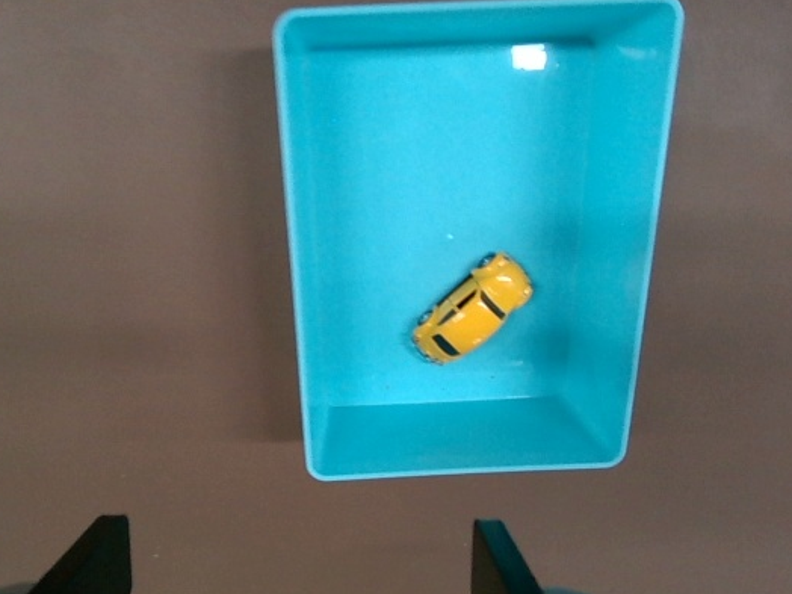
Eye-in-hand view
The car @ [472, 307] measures 4.8 cm across.
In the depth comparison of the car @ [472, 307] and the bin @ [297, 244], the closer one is the bin.
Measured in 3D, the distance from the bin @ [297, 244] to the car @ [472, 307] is 16.4 cm.
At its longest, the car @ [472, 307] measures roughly 10.8 cm.
